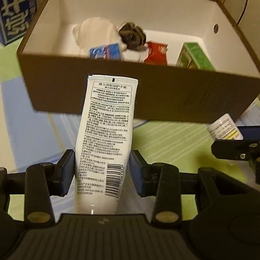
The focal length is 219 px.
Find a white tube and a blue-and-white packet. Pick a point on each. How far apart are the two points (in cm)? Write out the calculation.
White tube: at (105, 138), depth ≈ 15.9 cm
Blue-and-white packet: at (105, 51), depth ≈ 34.2 cm
Offset across the image ≈ 10.5 cm
Depth offset = 34.2 - 15.9 = 18.3 cm
Distance = √(offset across the image² + depth offset²) = √(10.5² + 18.3²) = 21.1 cm
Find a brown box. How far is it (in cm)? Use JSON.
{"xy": [146, 89], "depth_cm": 27.2}
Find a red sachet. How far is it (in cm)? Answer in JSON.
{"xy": [156, 53], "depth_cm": 40.2}
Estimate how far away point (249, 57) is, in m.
0.29
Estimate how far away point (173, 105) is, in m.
0.30
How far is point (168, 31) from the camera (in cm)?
47.4
